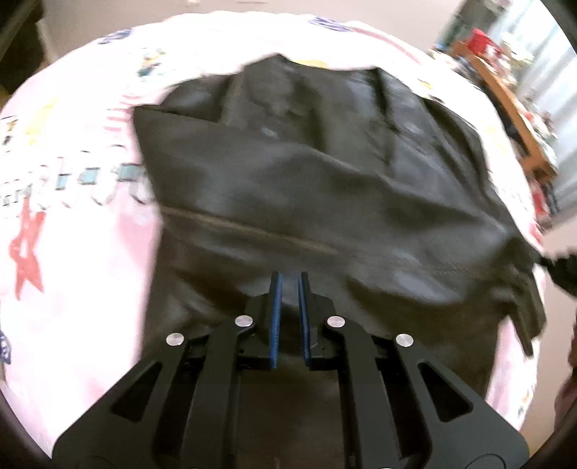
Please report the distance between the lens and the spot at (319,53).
33.4 centimeters
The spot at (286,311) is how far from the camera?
17.4 centimeters
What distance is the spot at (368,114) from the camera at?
27.3 centimeters
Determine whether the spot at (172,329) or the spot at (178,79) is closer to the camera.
The spot at (172,329)
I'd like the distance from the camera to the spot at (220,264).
17.6 centimeters
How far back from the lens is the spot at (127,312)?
17.3 centimeters
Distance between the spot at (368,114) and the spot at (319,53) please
19.7 centimeters
